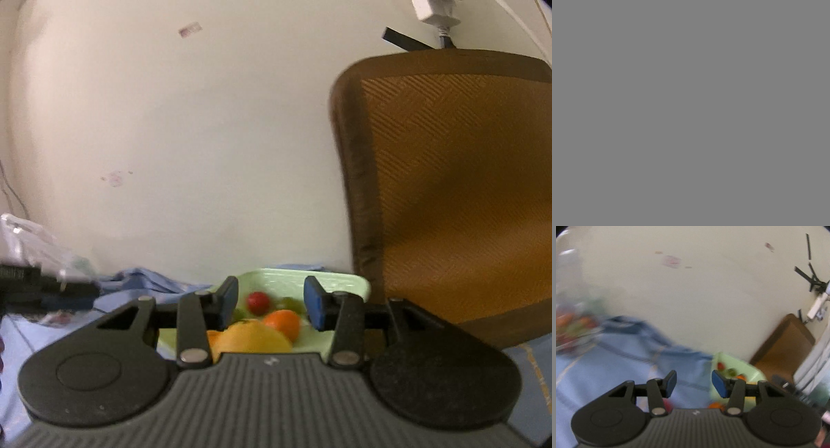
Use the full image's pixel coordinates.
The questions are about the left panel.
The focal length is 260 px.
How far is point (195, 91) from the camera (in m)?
0.293
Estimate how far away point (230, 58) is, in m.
0.268
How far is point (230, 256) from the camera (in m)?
0.354
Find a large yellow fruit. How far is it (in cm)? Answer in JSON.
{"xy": [255, 340], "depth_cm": 16.9}
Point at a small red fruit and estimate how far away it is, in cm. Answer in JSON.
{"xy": [258, 302], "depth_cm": 29.8}
